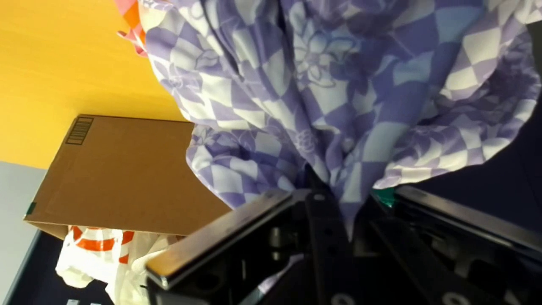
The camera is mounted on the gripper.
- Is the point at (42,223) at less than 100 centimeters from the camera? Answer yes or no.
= yes
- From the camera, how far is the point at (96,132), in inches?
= 28.4
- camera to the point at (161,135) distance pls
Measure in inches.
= 28.1
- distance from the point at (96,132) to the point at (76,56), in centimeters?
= 19.4
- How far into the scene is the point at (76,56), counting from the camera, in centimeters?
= 58.8
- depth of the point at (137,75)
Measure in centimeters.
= 61.5
